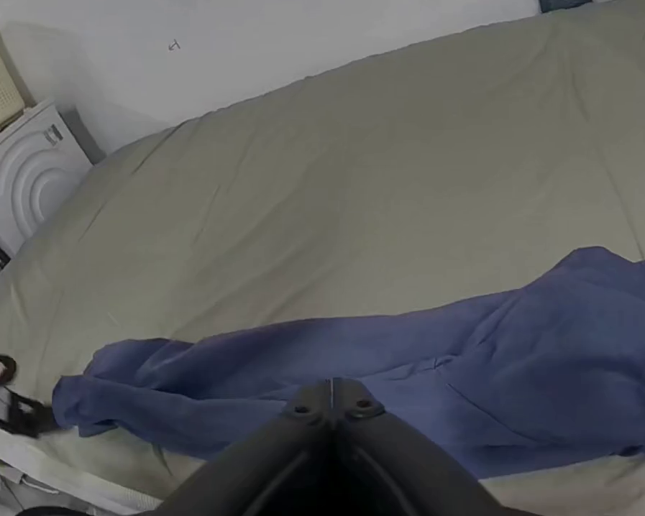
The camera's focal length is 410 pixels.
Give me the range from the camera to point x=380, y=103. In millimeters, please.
About 768 millimeters.
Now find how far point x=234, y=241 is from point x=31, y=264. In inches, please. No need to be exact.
About 29 inches.
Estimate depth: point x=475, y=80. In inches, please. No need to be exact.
About 27 inches.
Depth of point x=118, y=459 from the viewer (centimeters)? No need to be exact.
About 40 centimeters.
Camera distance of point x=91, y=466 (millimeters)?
About 420 millimeters.
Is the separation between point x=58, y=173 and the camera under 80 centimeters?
No.
